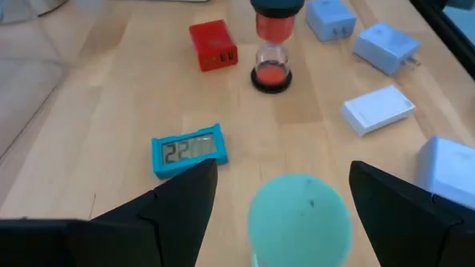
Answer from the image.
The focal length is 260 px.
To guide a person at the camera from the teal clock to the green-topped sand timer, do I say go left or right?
right
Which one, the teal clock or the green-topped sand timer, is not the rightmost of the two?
the teal clock
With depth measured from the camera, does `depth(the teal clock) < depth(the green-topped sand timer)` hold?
no
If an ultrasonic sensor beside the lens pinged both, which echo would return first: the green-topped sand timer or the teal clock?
the green-topped sand timer
